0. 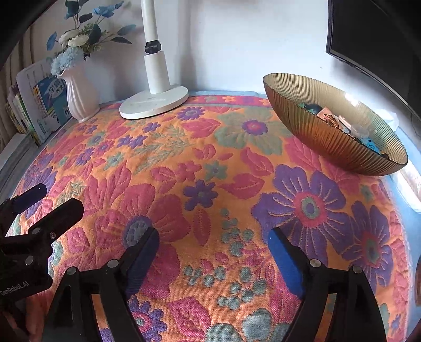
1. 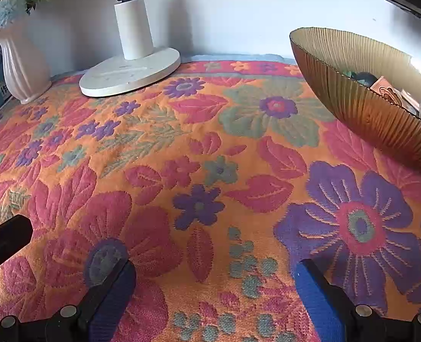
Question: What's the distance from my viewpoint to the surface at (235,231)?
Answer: 133mm.

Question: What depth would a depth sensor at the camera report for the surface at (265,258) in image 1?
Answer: 120mm.

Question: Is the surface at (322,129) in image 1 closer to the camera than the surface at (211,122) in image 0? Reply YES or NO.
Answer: YES.

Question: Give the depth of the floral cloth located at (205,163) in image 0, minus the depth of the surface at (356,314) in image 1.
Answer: 122mm.

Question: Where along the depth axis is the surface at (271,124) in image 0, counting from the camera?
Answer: 233mm.

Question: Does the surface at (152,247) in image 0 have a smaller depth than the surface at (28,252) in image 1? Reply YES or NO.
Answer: YES.

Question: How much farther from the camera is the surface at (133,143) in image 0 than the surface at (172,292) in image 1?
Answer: 102mm.

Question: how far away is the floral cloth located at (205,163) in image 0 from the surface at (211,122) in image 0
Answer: 93mm.

